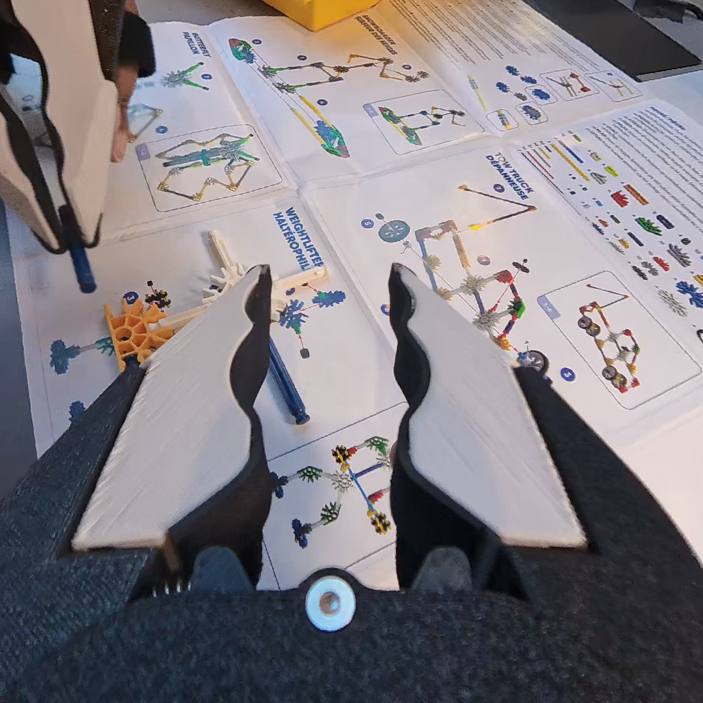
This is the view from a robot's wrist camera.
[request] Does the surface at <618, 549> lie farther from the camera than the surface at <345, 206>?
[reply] nope
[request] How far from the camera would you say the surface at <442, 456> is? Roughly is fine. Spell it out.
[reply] eight centimetres
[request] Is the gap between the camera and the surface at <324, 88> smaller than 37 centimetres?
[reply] yep
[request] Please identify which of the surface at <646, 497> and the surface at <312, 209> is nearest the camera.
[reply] the surface at <646, 497>
